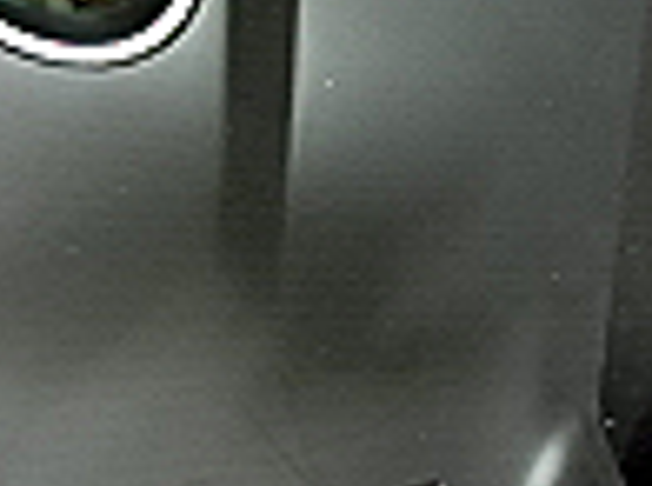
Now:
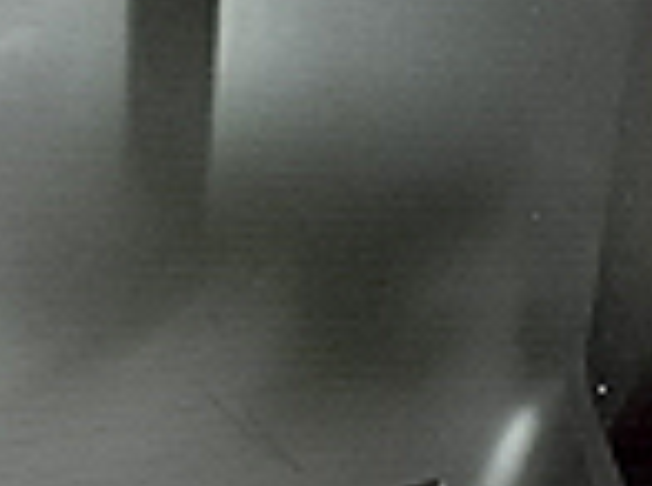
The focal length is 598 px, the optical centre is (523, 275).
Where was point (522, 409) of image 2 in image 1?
[543, 448]
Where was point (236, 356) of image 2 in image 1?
[300, 412]
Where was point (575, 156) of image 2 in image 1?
[587, 221]
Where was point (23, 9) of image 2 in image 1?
[137, 132]
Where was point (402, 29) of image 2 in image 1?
[439, 123]
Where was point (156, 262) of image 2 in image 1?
[235, 335]
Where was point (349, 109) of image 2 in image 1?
[396, 194]
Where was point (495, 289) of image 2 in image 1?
[520, 341]
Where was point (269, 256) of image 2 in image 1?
[329, 323]
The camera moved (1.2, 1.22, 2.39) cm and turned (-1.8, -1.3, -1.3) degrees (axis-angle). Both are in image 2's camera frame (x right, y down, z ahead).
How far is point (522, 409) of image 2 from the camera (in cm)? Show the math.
In image 1: (543, 448)
Lens distortion: small
With the camera's turn undone = (543, 448) rotated by (1.8, 1.3, 1.3) degrees = (553, 429)
Parallax in x = 553 - 522 = 31 px
Pixels from centre = 553 - 523 = 30 px
Depth = (focal length · move right - pixels from centre · move ahead) / parallax = (598 · 1.2 - 30 · 2.39) / 31 = (717.6 - 71.7) / 31 = 645.9 / 31 = 20.8 cm
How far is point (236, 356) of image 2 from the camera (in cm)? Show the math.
In image 1: (300, 412)
Lens distortion: small
With the camera's turn undone = (300, 412) rotated by (1.8, 1.3, 1.3) degrees = (314, 386)
Parallax in x = 314 - 236 = 78 px
Pixels from centre = 314 - 523 = -209 px
Depth = (focal length · move right - pixels from centre · move ahead) / parallax = (598 · 1.2 - (-209) · 2.39) / 78 = (717.6 - (-499.51)) / 78 = 1217.11 / 78 = 15.6 cm
